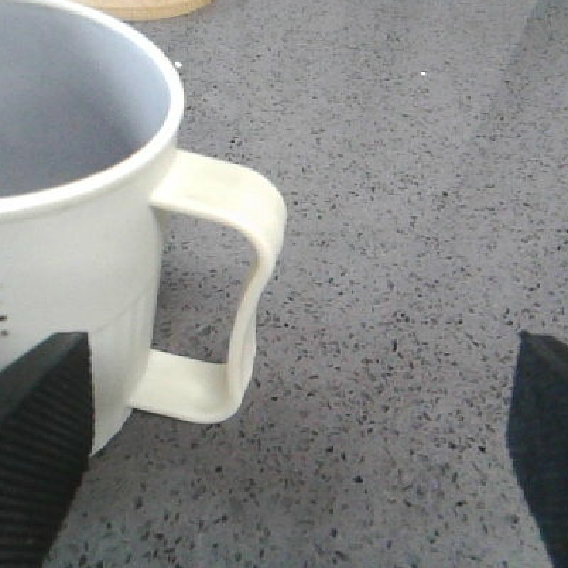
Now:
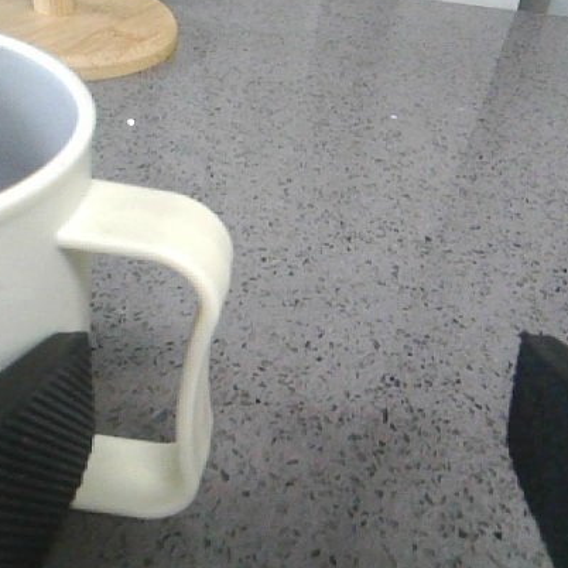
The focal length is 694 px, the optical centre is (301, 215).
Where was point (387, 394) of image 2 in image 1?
[398, 328]
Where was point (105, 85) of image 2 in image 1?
[154, 26]
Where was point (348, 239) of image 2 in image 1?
[372, 189]
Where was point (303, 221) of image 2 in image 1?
[332, 169]
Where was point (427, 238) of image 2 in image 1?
[444, 192]
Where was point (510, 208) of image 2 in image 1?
[524, 169]
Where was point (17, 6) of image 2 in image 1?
out of view
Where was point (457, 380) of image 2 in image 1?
[459, 321]
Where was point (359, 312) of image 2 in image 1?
[378, 256]
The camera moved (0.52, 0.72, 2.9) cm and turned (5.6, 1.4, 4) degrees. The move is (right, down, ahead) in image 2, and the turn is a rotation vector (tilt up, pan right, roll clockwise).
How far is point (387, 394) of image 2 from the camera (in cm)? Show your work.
Match in image 1: (398, 328)
Lens distortion: small
Without the rotation = (398, 328) rotated by (-5.6, -1.4, -4) degrees = (393, 392)
Shift in x = 393 - 387 = 6 px, too small to triangulate
Estimated depth ~ 20.6 cm
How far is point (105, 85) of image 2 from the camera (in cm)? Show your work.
Match in image 1: (154, 26)
Lens distortion: small
Without the rotation = (154, 26) rotated by (-5.6, -1.4, -4) degrees = (129, 107)
Shift in x = 129 - 105 = 24 px
Pixels from centre = 129 - 301 = -172 px
Depth = (focal length * move right - pixels from centre * move ahead) / shift = (694 * 0.52 - (-172) * 2.9) / 24 = (360.88 - (-498.8)) / 24 = 859.68 / 24 = 35.8 cm
